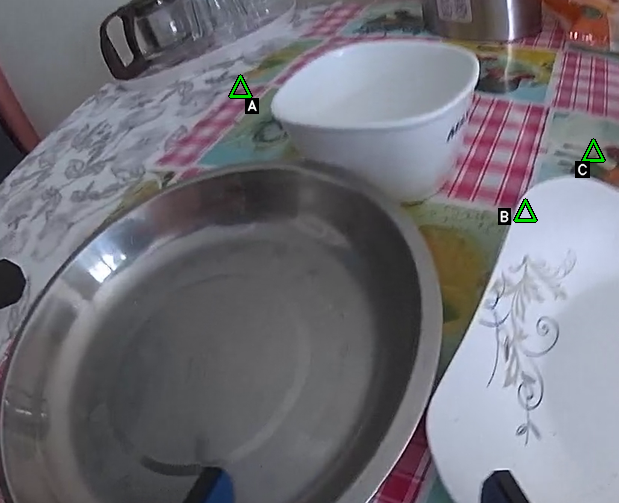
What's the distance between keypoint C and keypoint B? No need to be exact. 12 cm.
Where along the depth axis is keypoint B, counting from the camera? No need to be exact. 19 cm.
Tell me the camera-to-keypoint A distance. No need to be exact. 45 cm.
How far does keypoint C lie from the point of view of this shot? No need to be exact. 25 cm.
